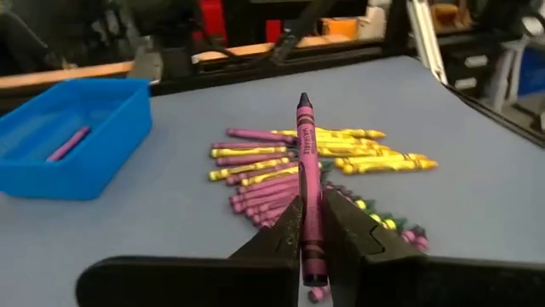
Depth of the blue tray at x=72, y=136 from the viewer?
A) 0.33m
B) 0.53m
A) 0.33m

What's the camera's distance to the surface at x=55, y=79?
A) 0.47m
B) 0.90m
A) 0.47m

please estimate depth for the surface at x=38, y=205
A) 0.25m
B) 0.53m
A) 0.25m

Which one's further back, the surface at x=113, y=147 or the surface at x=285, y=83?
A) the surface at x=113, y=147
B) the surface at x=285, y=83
B) the surface at x=285, y=83

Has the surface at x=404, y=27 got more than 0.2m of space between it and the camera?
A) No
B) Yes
B) Yes

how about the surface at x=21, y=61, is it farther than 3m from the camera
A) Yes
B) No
B) No

